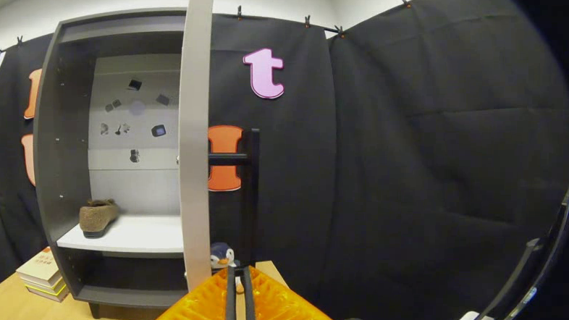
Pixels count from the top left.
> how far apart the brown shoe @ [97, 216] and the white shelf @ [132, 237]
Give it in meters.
Around 0.10m, point to point.
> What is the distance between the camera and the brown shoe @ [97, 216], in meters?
Around 0.40m.
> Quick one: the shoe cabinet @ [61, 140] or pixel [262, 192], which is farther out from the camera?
It's pixel [262, 192].
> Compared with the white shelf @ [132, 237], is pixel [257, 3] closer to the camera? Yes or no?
No
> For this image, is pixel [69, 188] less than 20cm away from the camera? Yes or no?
No
